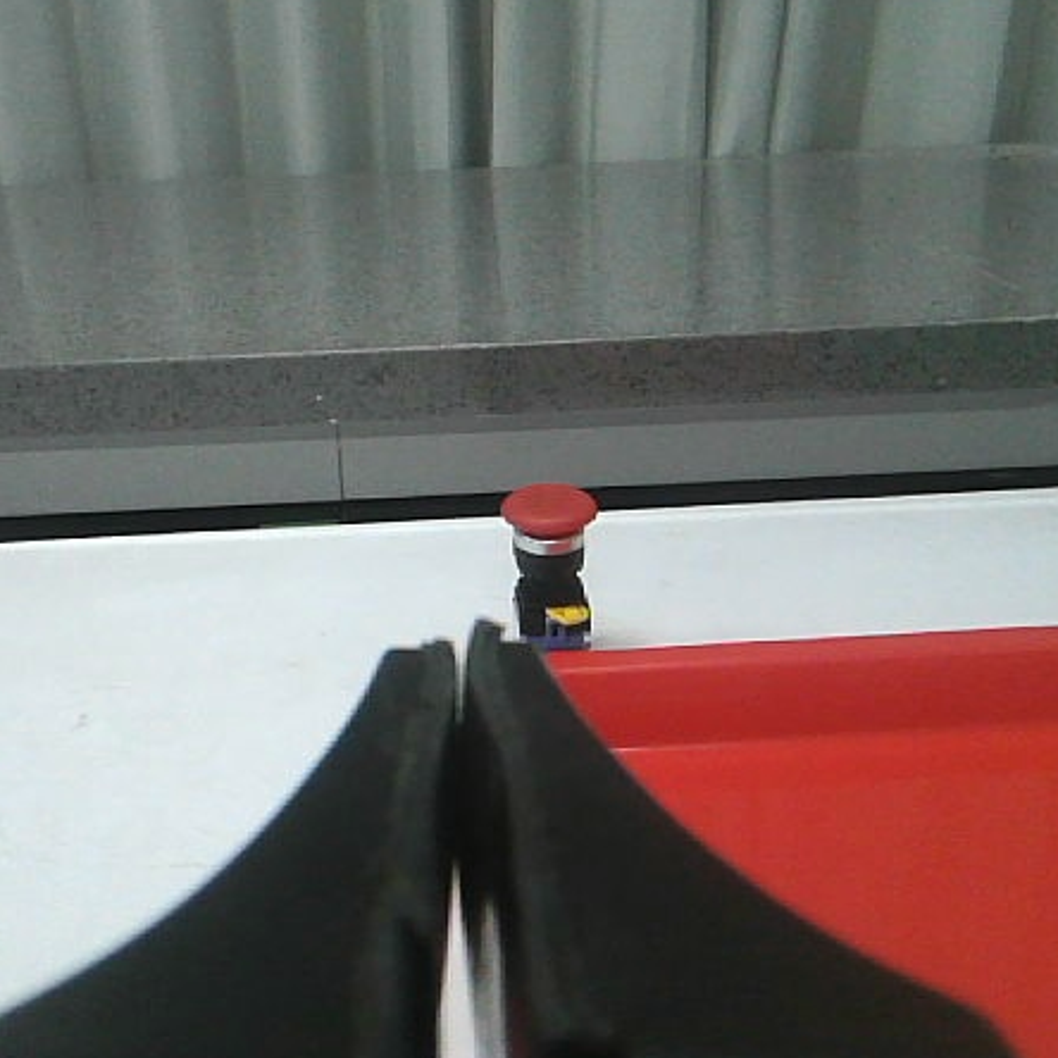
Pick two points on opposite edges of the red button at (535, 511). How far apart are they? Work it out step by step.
Actual span ≈ 3.8 cm
Edges: (501, 511), (596, 511)
Span in pixels = 596 − 501 = 95 px
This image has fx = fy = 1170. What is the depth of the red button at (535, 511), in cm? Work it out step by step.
Depth = focal length × actual span / span in pixels = 1170 × 3.8 / 95 = 46.8 cm
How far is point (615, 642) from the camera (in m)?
0.514
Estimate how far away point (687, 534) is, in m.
0.610
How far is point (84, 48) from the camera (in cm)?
109.2
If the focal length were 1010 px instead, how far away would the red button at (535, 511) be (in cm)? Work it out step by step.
Depth = focal length × actual span / span in pixels = 1010 × 3.8 / 95 = 40.4 cm
